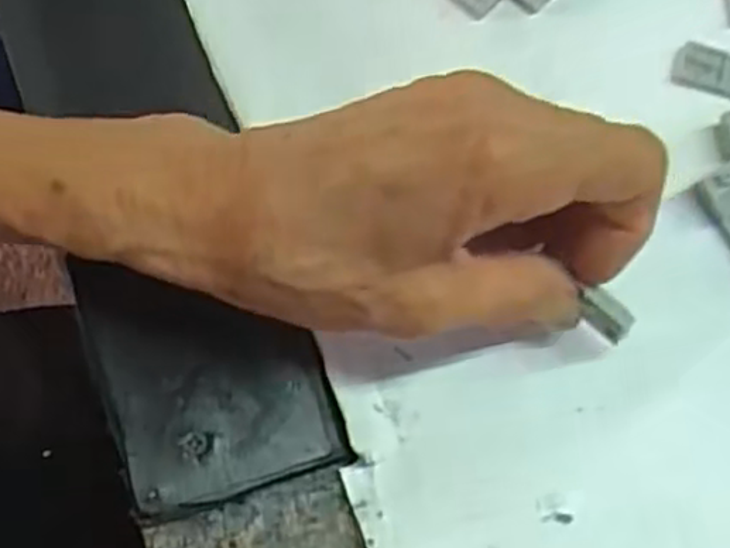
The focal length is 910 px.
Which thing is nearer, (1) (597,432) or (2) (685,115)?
(1) (597,432)

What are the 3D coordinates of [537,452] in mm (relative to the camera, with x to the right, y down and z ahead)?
(46, 49, 253)

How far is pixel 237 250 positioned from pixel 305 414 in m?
0.062

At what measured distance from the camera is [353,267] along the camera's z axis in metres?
0.204

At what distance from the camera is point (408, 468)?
0.251 metres

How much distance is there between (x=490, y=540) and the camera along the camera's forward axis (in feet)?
0.796

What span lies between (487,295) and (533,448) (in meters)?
0.055

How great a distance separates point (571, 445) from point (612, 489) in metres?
0.015

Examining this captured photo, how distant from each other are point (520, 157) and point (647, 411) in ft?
0.321

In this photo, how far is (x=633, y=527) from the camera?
9.71 inches

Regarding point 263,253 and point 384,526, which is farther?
point 384,526

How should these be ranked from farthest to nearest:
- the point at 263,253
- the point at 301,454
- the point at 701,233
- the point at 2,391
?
the point at 2,391 → the point at 701,233 → the point at 301,454 → the point at 263,253

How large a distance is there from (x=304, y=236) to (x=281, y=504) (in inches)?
3.35

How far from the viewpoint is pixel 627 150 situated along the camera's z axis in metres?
0.216

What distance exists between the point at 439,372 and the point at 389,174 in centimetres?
8.1

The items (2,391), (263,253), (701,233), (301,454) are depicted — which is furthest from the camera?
(2,391)

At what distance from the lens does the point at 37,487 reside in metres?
0.306

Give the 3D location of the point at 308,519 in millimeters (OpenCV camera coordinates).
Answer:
(-16, 67, 247)

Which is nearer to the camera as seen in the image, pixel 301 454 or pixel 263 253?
pixel 263 253

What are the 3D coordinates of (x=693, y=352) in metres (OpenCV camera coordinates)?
(0.092, 0.022, 0.267)

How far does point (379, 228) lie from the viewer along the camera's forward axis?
20.2 centimetres

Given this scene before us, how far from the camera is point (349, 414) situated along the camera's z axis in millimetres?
248

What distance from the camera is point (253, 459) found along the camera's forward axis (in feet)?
0.790
